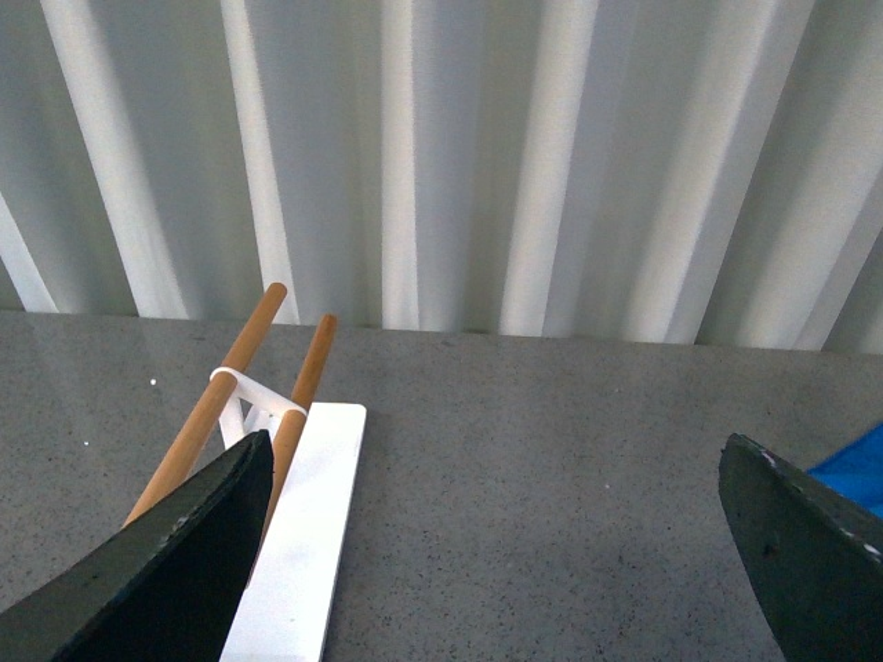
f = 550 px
Prompt: Tell me the sideways distance I'd have to cover to line up with the board located at (297, 538).
Response: Should be 4.5 inches to the left.

Prompt: Say whether I should move up or down, in my camera's view, to point at the board located at (297, 538).
Response: It's down.

Prompt: Along the approach axis only, how far from the fingertips to the board located at (297, 538)?
Response: The board located at (297, 538): 7.8 inches.

